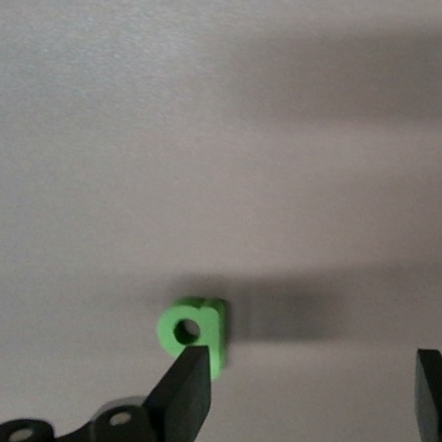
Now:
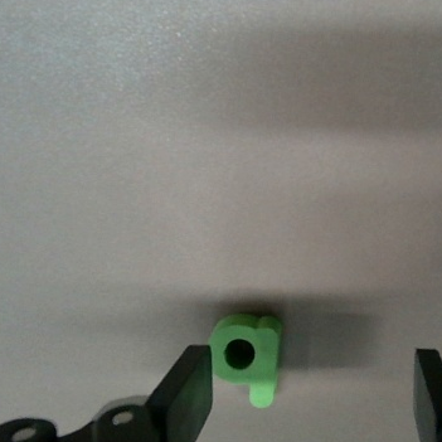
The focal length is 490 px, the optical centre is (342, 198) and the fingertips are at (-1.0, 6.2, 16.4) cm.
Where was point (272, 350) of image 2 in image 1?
[216, 327]
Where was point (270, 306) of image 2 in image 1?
[226, 287]
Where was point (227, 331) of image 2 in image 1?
[175, 312]
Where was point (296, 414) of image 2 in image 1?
[245, 384]
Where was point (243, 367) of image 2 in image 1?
[190, 342]
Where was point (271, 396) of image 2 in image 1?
[218, 368]
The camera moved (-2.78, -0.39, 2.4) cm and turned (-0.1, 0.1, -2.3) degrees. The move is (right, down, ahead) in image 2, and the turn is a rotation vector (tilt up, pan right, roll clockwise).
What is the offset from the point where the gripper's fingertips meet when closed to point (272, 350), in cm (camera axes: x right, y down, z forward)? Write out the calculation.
Same point in image 1: (216, 327)
Lens distortion: small
With the camera's turn undone = (216, 327) rotated by (0.1, -0.1, 2.3) degrees = (210, 321)
Parallax in x = 210 - 272 = -62 px
Pixels from centre = 210 - 342 = -132 px
Depth = (focal length * move right - pixels from centre * move ahead) / parallax = (490 * (-2.78) - (-132) * 2.4) / (-62) = (-1362.2 - (-316.8)) / (-62) = -1045.4 / (-62) = 16.9 cm
Right of the camera = (x - centre x) * depth / focal length = (272 - 342) * 16.9 / 490 = -2.4 cm
Down from the camera = (y - centre y) * depth / focal length = (350 - 198) * 16.9 / 490 = 5.2 cm
From the fingertips = (right, down, depth) - fingertips = (-2.4, 5.2, 16.9) - (-1.0, 6.2, 16.4) = (-1.4, -1.0, 0.5) cm
Between the fingers? yes
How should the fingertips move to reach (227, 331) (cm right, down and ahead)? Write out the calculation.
Same point in image 1: (175, 312)
Lens distortion: small
With the camera's turn undone = (175, 312) rotated by (0.1, -0.1, 2.3) degrees = (170, 304)
Parallax in x = 170 - 227 = -57 px
Pixels from centre = 170 - 342 = -172 px
Depth = (focal length * move right - pixels from centre * move ahead) / parallax = (490 * (-2.78) - (-172) * 2.4) / (-57) = (-1362.2 - (-412.8)) / (-57) = -949.4 / (-57) = 16.7 cm
Right of the camera = (x - centre x) * depth / focal length = (227 - 342) * 16.7 / 490 = -3.9 cm
Down from the camera = (y - centre y) * depth / focal length = (331 - 198) * 16.7 / 490 = 4.5 cm
From the fingertips = (right, down, depth) - fingertips = (-3.9, 4.5, 16.7) - (-1.0, 6.2, 16.4) = (-2.9, -1.7, 0.3) cm
Between the fingers? maybe
